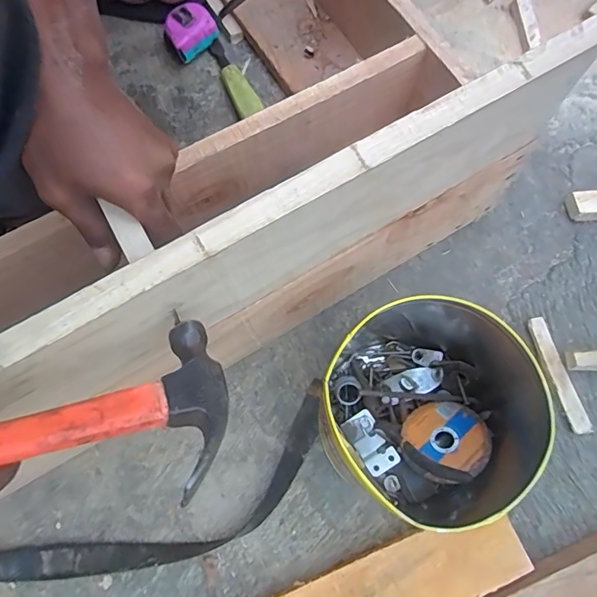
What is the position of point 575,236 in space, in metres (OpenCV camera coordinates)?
(0.310, -0.069, 0.501)

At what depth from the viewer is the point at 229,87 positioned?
1.799 ft

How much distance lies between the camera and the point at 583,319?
0.473 m

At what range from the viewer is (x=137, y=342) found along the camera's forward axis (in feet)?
0.997

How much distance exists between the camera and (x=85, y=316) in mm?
247

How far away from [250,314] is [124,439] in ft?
0.629

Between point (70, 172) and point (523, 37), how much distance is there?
22.23 inches

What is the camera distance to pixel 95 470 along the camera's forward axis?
44.7cm

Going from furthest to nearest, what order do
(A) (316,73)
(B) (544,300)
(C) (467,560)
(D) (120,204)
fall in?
(A) (316,73)
(B) (544,300)
(C) (467,560)
(D) (120,204)

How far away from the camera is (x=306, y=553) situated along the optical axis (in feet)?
1.354

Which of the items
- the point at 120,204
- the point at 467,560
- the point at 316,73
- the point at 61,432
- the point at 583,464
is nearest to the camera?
the point at 61,432

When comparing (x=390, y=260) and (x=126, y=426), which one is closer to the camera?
(x=126, y=426)

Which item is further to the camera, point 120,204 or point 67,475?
point 67,475

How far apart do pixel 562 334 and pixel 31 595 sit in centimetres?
55.2

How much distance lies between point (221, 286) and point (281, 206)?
0.070m

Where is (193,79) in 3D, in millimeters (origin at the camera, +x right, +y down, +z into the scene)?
(-127, -268, 574)

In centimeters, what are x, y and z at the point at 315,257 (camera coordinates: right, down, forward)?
(1.3, -3.1, 34.9)

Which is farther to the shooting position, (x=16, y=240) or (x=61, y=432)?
(x=16, y=240)

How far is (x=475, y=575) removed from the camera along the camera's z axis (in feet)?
1.232

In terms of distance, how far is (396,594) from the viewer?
1.219 feet

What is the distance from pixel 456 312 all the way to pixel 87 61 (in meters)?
0.350

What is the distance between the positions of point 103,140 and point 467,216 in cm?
34.4

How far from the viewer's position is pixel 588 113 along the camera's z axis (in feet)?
1.791
